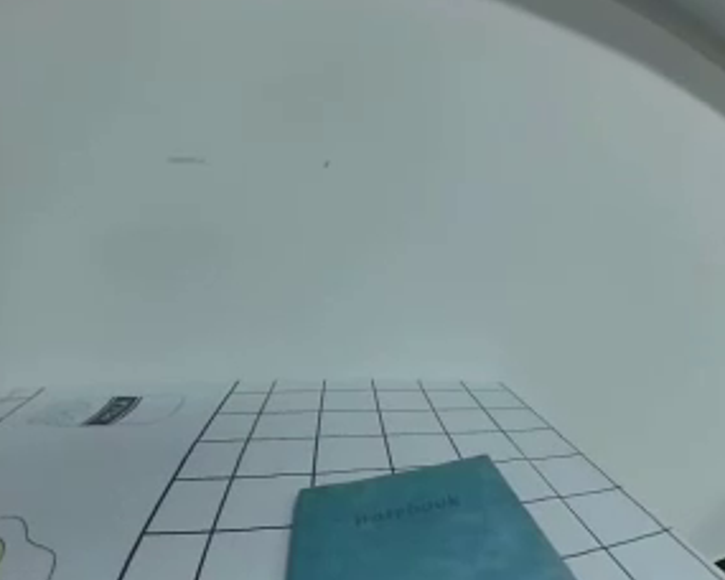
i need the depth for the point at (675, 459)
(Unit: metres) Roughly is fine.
I'd estimate 0.62 m.
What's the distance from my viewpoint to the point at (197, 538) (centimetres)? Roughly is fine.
Estimated at 23 cm.
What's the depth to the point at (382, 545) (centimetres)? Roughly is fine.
Roughly 19 cm from the viewpoint.
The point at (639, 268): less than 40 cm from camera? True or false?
false
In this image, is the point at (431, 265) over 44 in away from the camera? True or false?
false
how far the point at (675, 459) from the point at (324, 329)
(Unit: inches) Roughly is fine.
Estimated: 32 in.
